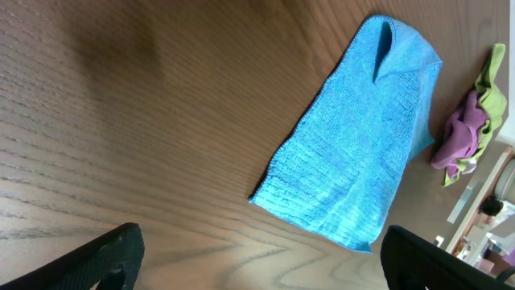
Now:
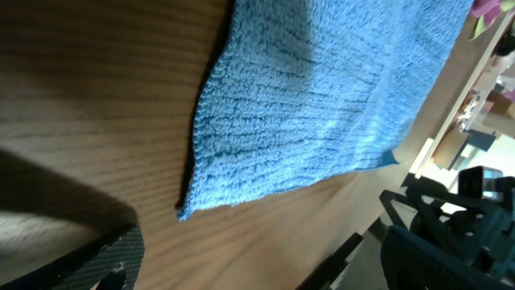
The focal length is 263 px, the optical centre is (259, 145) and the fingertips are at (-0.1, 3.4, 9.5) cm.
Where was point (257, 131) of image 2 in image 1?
[290, 176]
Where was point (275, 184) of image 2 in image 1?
[289, 214]
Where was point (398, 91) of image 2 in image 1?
[371, 194]
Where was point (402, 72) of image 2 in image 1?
[373, 182]
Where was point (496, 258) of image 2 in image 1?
out of view
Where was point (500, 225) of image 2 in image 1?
out of view
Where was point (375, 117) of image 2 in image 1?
[355, 207]
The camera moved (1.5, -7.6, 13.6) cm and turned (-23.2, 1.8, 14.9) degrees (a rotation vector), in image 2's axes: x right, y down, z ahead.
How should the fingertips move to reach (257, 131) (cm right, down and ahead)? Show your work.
In image 1: (290, 176)
Lens distortion: small
Without the rotation = (290, 176) rotated by (23.2, -1.8, -14.9) degrees = (276, 60)
Disparity in y = 60 - 131 = -71 px
Pixels from centre = 60 - 145 = -85 px
Depth = (focal length · move down - pixels from centre · move ahead) / disparity = (263 · (-7.6) - (-85) · 13.6) / (-71) = (-1998.8 - (-1156)) / (-71) = -842.8 / (-71) = 11.9 cm
Right of the camera = (x - centre x) · depth / focal length = (257 - 259) · 11.9 / 263 = -0.1 cm
Down from the camera = (y - centre y) · depth / focal length = (131 - 145) · 11.9 / 263 = -0.6 cm
From the fingertips = (right, down, depth) - fingertips = (-0.1, -0.6, 11.9) - (-0.1, 3.4, 9.5) = (0.0, -4.0, 2.4) cm
If I closed now, would that point be between the fingertips? no
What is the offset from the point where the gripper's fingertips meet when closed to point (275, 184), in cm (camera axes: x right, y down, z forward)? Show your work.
In image 1: (289, 214)
Lens distortion: small
Without the rotation = (289, 214) rotated by (23.2, -1.8, -14.9) degrees = (283, 98)
Disparity in y = 98 - 184 = -86 px
Pixels from centre = 98 - 145 = -47 px
Depth = (focal length · move down - pixels from centre · move ahead) / disparity = (263 · (-7.6) - (-47) · 13.6) / (-86) = (-1998.8 - (-639.2)) / (-86) = -1359.6 / (-86) = 15.8 cm
Right of the camera = (x - centre x) · depth / focal length = (275 - 259) · 15.8 / 263 = 1.0 cm
Down from the camera = (y - centre y) · depth / focal length = (184 - 145) · 15.8 / 263 = 2.3 cm
From the fingertips = (right, down, depth) - fingertips = (1.0, 2.3, 15.8) - (-0.1, 3.4, 9.5) = (1.1, -1.1, 6.3) cm
If I closed now, would that point be between the fingertips? no
